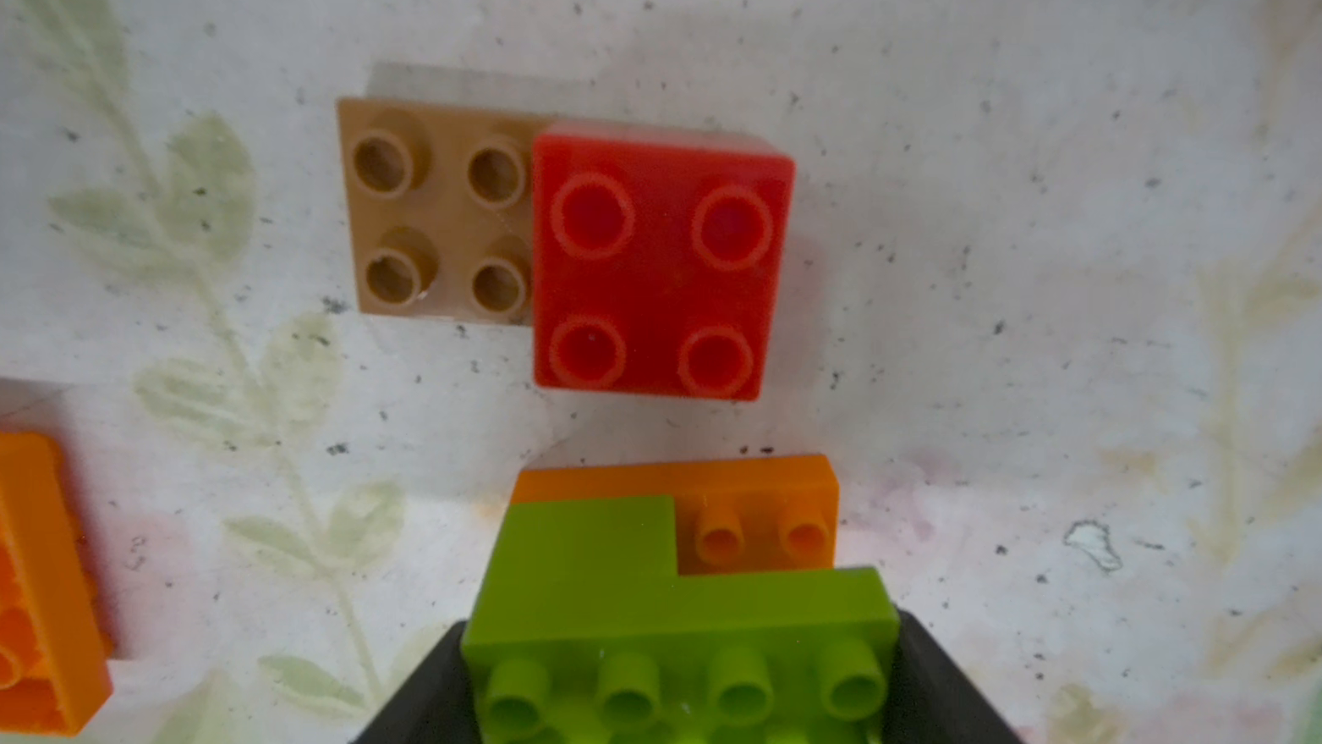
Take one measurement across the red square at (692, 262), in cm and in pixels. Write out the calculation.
Actual size ≈ 3.1 cm
Edge pixels: (534, 251), (778, 269)
Apparent size = √((778 − 534)² + (269 − 251)²) = 245 px
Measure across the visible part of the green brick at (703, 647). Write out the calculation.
Actual size ≈ 6.3 cm
Edge pixels: (467, 661), (896, 636)
Apparent size = √((896 − 467)² + (661 − 636)²) = 430 px
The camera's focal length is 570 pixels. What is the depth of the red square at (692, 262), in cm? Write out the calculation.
Distance from the camera = focal length × actual size ÷ apparent size = 570 × 3.1 ÷ 245 = 7.2 cm
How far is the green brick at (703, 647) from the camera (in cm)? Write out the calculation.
Distance from the camera = focal length × actual size ÷ apparent size = 570 × 6.3 ÷ 430 = 8.4 cm
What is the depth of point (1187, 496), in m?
0.125
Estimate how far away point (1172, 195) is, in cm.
10.1
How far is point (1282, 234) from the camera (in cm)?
10.4
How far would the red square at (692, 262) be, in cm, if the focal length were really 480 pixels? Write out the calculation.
Distance from the camera = focal length × actual size ÷ apparent size = 480 × 3.1 ÷ 245 = 6.1 cm
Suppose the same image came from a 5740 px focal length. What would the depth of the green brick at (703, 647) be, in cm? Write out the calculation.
Distance from the camera = focal length × actual size ÷ apparent size = 5740 × 6.3 ÷ 430 = 84.1 cm
